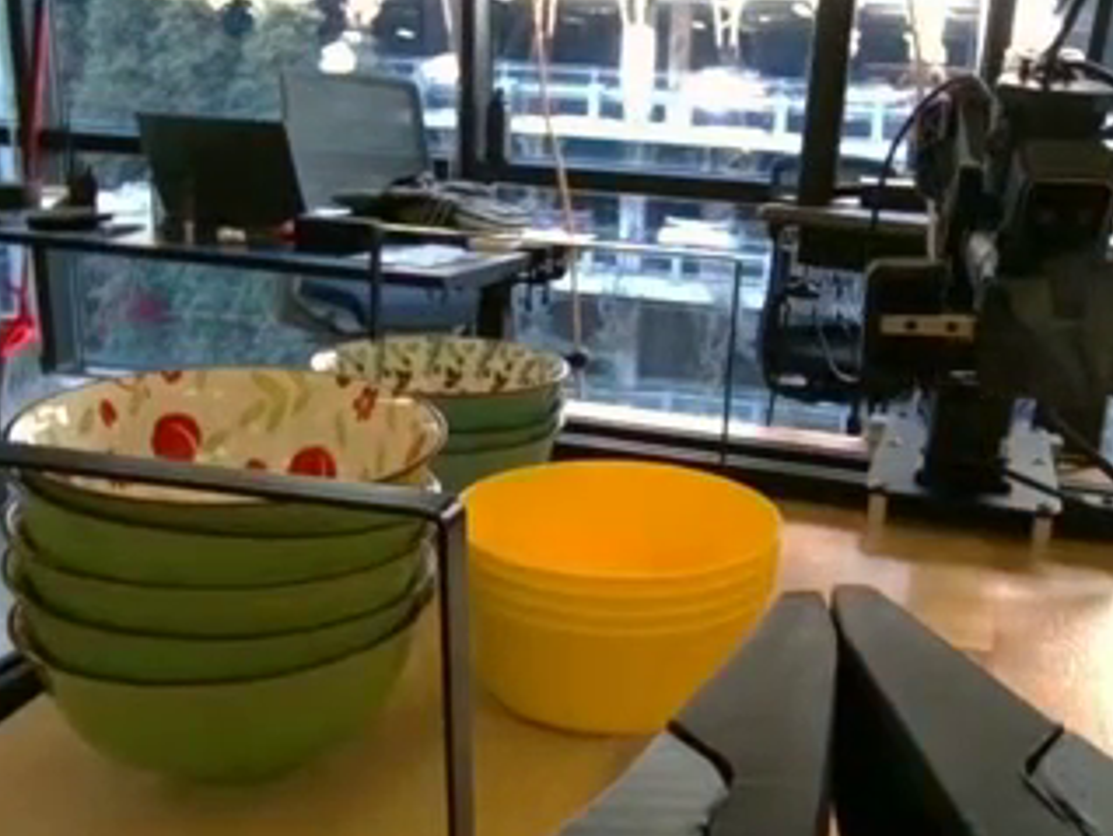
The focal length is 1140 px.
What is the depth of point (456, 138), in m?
3.284
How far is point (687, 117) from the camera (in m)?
3.129
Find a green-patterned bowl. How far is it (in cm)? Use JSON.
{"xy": [120, 550], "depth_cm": 29.3}
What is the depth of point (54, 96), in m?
3.510
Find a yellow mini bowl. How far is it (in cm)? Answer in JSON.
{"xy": [624, 526], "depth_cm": 45.8}
